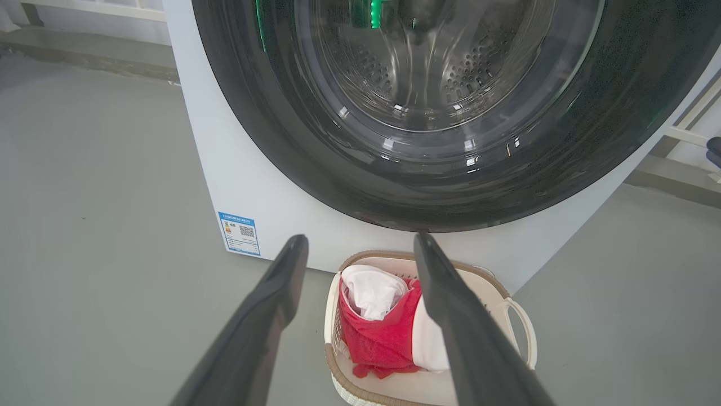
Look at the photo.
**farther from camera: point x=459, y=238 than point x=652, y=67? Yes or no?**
Yes.

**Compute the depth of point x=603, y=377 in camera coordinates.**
Approximately 540 millimetres.

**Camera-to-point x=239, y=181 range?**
Approximately 419 millimetres.

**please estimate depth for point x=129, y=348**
Approximately 405 millimetres.

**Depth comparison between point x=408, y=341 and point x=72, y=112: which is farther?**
Point x=72, y=112.

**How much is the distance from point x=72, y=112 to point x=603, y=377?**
Approximately 1466 millimetres.

